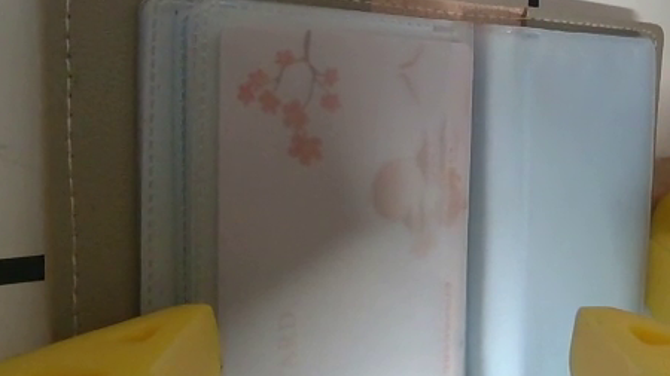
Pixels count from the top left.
Question: If air were blown at the open card holder at pixel column 94, row 147 from the photo's middle outward, which way would the open card holder at pixel column 94, row 147 be pushed, left or right?
Answer: Left

Question: Which direction, left or right, would you tug the open card holder at pixel column 94, row 147 to get it nearer the middle of the image?
Answer: Right

